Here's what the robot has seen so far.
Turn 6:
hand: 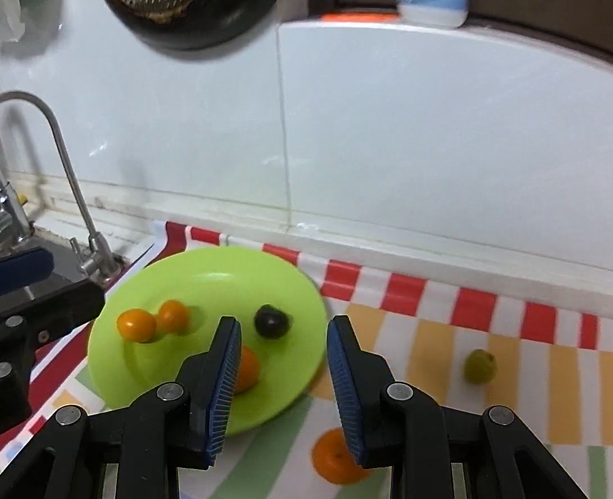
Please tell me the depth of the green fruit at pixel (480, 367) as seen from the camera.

244 millimeters

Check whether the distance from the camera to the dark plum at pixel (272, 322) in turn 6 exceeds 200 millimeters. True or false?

true

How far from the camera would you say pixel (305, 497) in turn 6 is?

190 millimeters

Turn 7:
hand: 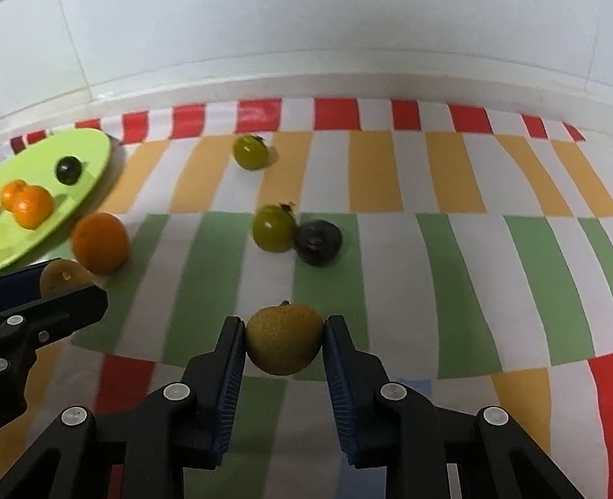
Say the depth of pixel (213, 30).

275 millimeters

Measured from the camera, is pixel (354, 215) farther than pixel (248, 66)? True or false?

false

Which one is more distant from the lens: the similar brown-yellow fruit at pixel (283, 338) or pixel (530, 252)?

pixel (530, 252)

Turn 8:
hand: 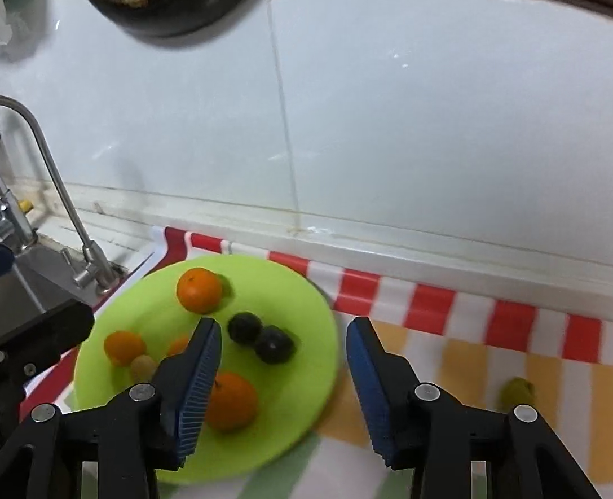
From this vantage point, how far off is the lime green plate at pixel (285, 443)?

189 millimeters

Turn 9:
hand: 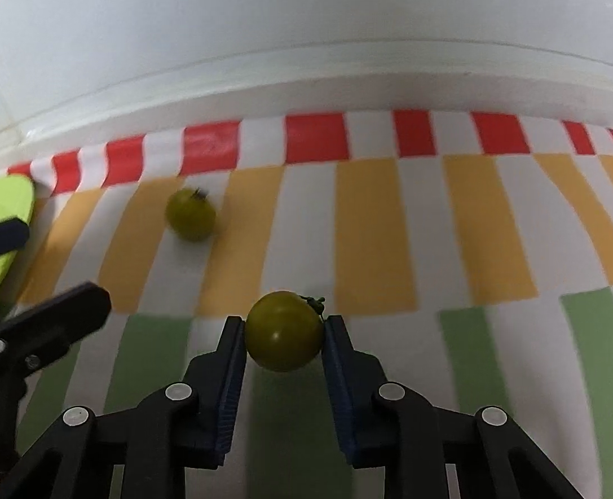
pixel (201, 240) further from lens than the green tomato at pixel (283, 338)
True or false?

true

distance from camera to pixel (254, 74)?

214 millimeters

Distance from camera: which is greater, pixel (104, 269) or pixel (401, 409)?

pixel (104, 269)

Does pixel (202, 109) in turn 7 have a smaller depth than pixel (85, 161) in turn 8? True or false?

true

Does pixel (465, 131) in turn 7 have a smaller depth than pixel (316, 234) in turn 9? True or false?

false

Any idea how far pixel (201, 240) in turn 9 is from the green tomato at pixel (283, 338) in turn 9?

100 millimeters

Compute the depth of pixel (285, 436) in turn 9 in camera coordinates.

117 millimeters

